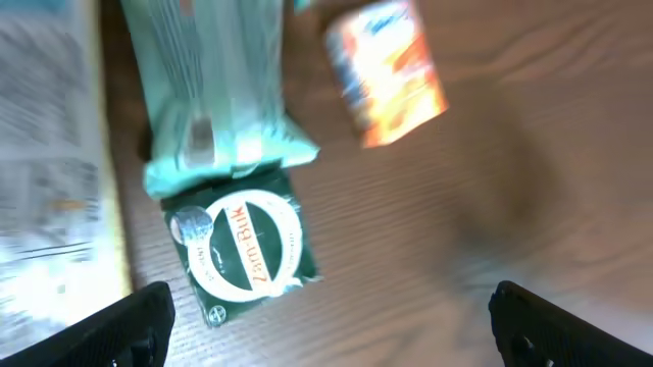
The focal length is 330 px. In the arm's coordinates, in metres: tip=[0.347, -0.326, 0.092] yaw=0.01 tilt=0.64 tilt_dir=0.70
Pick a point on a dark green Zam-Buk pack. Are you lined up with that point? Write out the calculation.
Dark green Zam-Buk pack: at (249, 250)
Where the gripper would land if it went straight down: (249, 242)
Error right in the image: about 0.000 m
Error up in the image: about -0.004 m
Image right, in the arm's axes = (cos(yaw), sin(yaw)) = (cos(0.01), sin(0.01)) = (1.000, 0.010)
Image up, in the arm's axes = (-sin(yaw), cos(yaw)) = (-0.010, 1.000)
Move = error right * image right + error up * image up = 0.000 * (1.000, 0.010) + (-0.004) * (-0.010, 1.000) = (0.000, -0.004) m
New position = tip + move = (0.347, -0.326) + (0.000, -0.004) = (0.347, -0.330) m
Distance to move = sqrt(0.000^2 + (-0.004)^2) = 0.004 m
Lined up (within 0.02 m)? 0.004 < 0.02, so yes
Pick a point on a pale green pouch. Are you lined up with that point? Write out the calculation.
Pale green pouch: at (219, 92)
Where the gripper would land if it went straight down: (249, 242)
Error right in the image: about -0.016 m
Error up in the image: about 0.068 m
Image right, in the arm's axes = (cos(yaw), sin(yaw)) = (cos(0.01), sin(0.01)) = (1.000, 0.010)
Image up, in the arm's axes = (-sin(yaw), cos(yaw)) = (-0.010, 1.000)
Move = error right * image right + error up * image up = -0.016 * (1.000, 0.010) + 0.068 * (-0.010, 1.000) = (-0.017, 0.068) m
New position = tip + move = (0.347, -0.326) + (-0.017, 0.068) = (0.330, -0.258) m
Distance to move = sqrt((-0.017)^2 + 0.068^2) = 0.070 m
Lined up (within 0.02 m)? 0.070 >= 0.02, so no
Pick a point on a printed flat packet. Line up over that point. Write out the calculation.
Printed flat packet: at (50, 153)
Where the gripper would land if it went straight down: (249, 242)
Error right in the image: about -0.073 m
Error up in the image: about 0.042 m
Image right, in the arm's axes = (cos(yaw), sin(yaw)) = (cos(0.01), sin(0.01)) = (1.000, 0.010)
Image up, in the arm's axes = (-sin(yaw), cos(yaw)) = (-0.010, 1.000)
Move = error right * image right + error up * image up = -0.073 * (1.000, 0.010) + 0.042 * (-0.010, 1.000) = (-0.073, 0.041) m
New position = tip + move = (0.347, -0.326) + (-0.073, 0.041) = (0.274, -0.285) m
Distance to move = sqrt((-0.073)^2 + 0.041^2) = 0.084 m
Lined up to begin with (within 0.02 m)? 0.084 >= 0.02, so no
